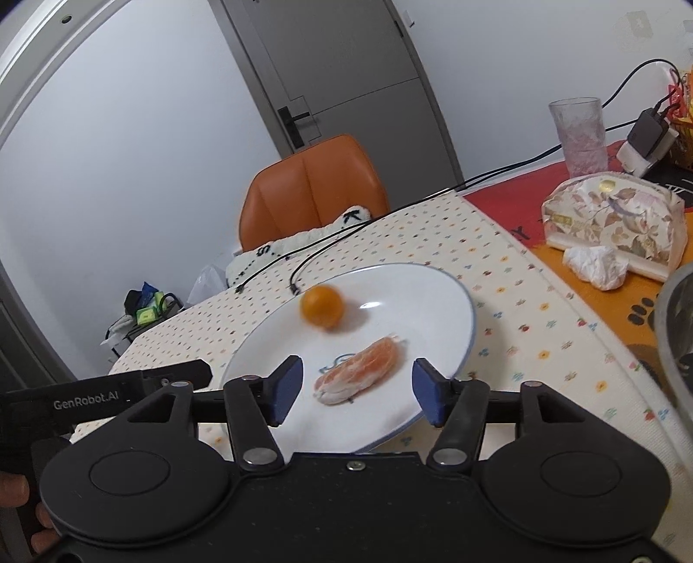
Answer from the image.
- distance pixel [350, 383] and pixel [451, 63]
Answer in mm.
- Looks like 1419 mm.
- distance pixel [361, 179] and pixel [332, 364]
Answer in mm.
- Looks like 604 mm.
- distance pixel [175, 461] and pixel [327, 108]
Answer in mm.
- Looks like 1713 mm.
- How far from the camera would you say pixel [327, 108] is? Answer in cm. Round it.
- Pixel [327, 108] sits about 147 cm away.
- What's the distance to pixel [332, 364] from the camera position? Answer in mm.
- 265 mm, roughly.
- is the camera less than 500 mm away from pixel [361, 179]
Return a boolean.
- false
